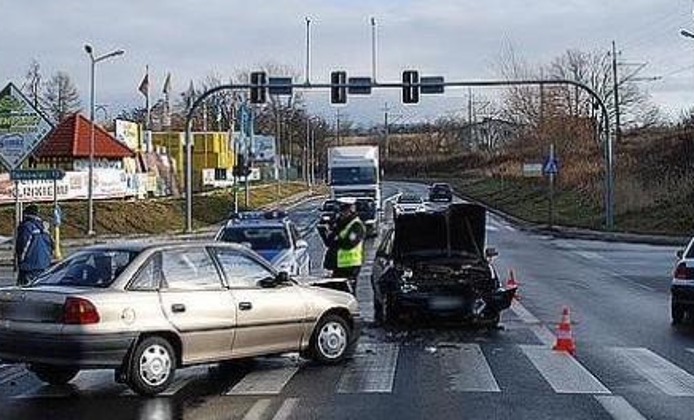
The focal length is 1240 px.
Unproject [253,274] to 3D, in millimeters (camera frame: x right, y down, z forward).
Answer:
(-1020, 706, 13559)

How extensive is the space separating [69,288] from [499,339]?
275 inches

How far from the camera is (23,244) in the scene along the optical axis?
61.1ft

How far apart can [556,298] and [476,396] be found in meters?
12.5

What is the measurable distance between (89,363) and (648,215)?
153 ft

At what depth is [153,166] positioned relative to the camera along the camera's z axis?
7554 centimetres

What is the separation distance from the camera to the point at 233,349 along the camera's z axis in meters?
13.0

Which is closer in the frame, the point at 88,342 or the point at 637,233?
the point at 88,342

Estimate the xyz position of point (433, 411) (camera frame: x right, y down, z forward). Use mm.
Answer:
(776, 1801, 11024)

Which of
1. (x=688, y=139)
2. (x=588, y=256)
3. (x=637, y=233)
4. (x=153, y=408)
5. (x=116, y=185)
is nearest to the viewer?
(x=153, y=408)

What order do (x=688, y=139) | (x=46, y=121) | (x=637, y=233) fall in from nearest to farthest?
(x=46, y=121), (x=637, y=233), (x=688, y=139)

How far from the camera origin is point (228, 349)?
12970 mm

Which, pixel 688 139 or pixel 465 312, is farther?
pixel 688 139

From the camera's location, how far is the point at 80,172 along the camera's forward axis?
5736 centimetres

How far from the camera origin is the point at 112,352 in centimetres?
1172

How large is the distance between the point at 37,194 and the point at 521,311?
36755mm

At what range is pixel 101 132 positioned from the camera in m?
62.6

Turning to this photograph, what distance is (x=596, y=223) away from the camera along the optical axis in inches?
2251

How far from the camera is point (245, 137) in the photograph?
76537 millimetres

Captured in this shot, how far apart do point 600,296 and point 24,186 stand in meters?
33.7

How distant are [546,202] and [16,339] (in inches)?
2516

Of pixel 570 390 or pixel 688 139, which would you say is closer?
pixel 570 390

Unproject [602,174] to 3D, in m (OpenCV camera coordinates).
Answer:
(14.95, -2.09, 72.38)
